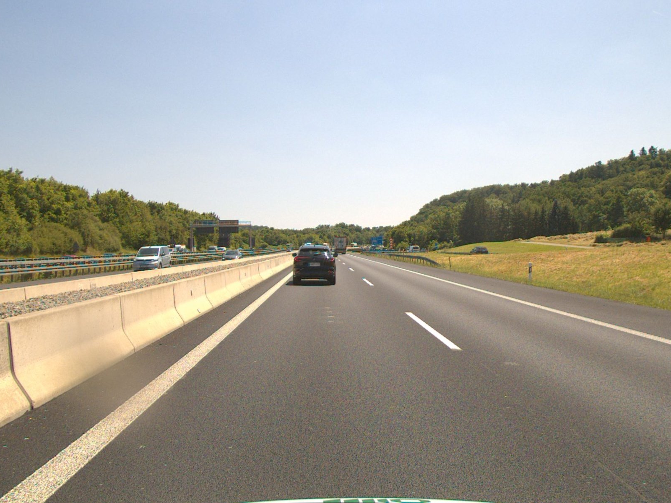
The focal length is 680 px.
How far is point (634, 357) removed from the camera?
9.60 m

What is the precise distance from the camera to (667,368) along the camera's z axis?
870cm

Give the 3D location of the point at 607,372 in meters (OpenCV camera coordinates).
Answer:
(3.43, 1.45, 8.51)

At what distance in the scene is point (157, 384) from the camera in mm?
7605

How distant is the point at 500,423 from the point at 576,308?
1259 centimetres

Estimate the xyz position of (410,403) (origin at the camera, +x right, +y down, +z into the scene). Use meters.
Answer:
(0.74, 1.44, 6.73)

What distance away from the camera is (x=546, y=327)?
43.5 feet

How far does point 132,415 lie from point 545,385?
4.48 meters

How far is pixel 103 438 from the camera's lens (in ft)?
17.8

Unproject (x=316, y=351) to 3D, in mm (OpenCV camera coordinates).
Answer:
(-286, 1414, 10110)

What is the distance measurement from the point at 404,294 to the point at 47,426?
58.2 ft

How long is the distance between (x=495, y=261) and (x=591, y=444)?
50.8 meters

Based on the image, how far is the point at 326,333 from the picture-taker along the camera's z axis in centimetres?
1213

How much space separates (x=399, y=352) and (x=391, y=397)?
2895mm

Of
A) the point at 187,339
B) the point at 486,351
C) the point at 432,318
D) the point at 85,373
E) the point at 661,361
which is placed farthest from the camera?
the point at 432,318

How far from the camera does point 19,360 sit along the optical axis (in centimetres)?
646

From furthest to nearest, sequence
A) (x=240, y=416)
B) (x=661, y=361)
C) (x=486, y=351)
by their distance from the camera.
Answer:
(x=486, y=351) → (x=661, y=361) → (x=240, y=416)

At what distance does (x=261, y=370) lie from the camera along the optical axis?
337 inches

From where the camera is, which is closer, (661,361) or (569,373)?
(569,373)

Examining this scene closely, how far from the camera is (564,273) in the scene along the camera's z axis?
121 feet

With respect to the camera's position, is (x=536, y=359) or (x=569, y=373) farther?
(x=536, y=359)

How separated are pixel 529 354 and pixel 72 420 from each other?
6.51 metres
